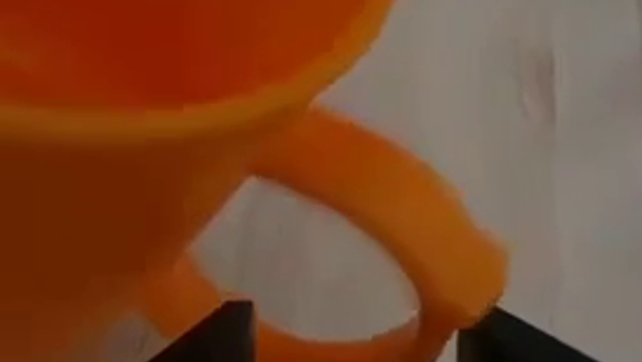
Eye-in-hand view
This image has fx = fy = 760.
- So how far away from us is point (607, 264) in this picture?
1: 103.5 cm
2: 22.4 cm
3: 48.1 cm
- 2
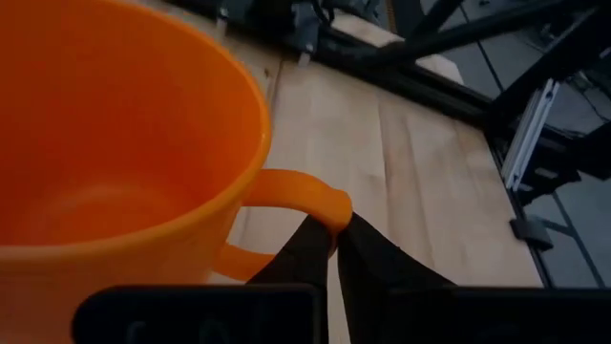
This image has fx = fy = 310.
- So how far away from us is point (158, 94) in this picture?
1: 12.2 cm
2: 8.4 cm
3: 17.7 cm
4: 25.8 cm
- 1
